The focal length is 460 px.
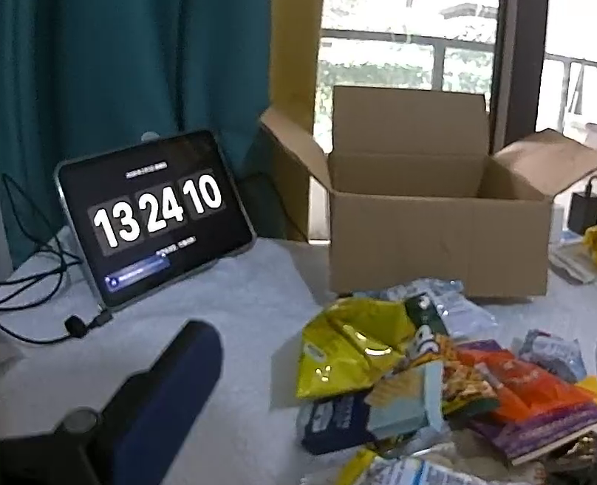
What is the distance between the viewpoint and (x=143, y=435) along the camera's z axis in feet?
0.253

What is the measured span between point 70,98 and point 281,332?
0.403m

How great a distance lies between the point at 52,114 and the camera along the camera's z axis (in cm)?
54.2

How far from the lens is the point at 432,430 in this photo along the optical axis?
0.257m

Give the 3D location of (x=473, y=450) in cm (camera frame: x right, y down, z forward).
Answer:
(11.5, 15.1, 28.0)

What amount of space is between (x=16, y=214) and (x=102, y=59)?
0.226m

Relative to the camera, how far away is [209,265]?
1.920 ft

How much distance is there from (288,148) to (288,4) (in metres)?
0.212

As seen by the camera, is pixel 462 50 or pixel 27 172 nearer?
pixel 27 172

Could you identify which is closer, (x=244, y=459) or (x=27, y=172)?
(x=244, y=459)

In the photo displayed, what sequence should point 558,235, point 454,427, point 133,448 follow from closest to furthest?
1. point 133,448
2. point 454,427
3. point 558,235

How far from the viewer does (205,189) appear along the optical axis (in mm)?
606

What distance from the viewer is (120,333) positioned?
43.9 centimetres

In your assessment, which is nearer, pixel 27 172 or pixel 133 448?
pixel 133 448

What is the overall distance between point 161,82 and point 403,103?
0.369 metres

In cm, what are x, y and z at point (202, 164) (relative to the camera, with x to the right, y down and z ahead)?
(-13.5, -10.3, 61.0)

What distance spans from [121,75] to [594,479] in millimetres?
612

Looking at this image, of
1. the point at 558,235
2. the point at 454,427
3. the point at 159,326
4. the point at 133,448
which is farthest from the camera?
the point at 558,235

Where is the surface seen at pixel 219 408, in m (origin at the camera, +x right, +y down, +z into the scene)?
(-0.070, 0.136, 0.355)

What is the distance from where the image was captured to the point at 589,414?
0.258 metres

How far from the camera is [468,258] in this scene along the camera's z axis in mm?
466

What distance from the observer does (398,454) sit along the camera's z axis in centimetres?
26.2

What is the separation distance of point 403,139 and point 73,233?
48.9cm
